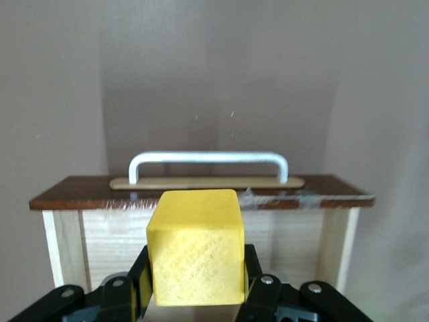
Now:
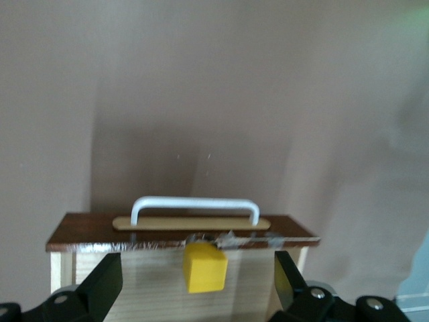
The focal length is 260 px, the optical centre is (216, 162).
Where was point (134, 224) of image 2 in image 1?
[133, 183]
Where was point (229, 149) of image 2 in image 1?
[256, 104]
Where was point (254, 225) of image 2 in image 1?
[282, 182]
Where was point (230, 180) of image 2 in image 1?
[261, 142]
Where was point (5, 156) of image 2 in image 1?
[22, 127]
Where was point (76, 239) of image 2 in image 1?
[64, 197]
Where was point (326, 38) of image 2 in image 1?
out of view
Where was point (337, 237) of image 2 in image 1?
[407, 211]
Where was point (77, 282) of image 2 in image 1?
[89, 252]
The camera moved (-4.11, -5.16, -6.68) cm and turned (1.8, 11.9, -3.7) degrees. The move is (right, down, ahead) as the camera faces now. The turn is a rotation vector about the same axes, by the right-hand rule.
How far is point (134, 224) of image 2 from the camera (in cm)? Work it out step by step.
In image 1: (133, 183)
Lens distortion: small
Corrected for the turn = (133, 183) rotated by (-1.8, -11.9, 3.7) degrees = (66, 186)
Disparity in x = 66 − 134 = -68 px
Pixels from centre = 66 − 216 = -150 px
Depth = (focal length × move right − pixels from centre × move ahead) ÷ disparity = (260 × (-4.11) − (-150) × (-6.68)) ÷ (-68) = (-1068.6 − 1002) ÷ (-68) = -2070.6 ÷ (-68) = 30.4 cm
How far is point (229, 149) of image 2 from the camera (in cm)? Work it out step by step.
In image 1: (256, 104)
Lens distortion: small
Corrected for the turn = (256, 104) rotated by (-1.8, -11.9, 3.7) degrees = (205, 114)
Disparity in y = 114 − 149 = -35 px
Pixels from centre = 114 − 162 = -48 px
Depth = (focal length × move down − pixels from centre × move ahead) ÷ disparity = (260 × (-5.16) − (-48) × (-6.68)) ÷ (-35) = (-1341.6 − 320.64) ÷ (-35) = -1662.24 ÷ (-35) = 47.5 cm
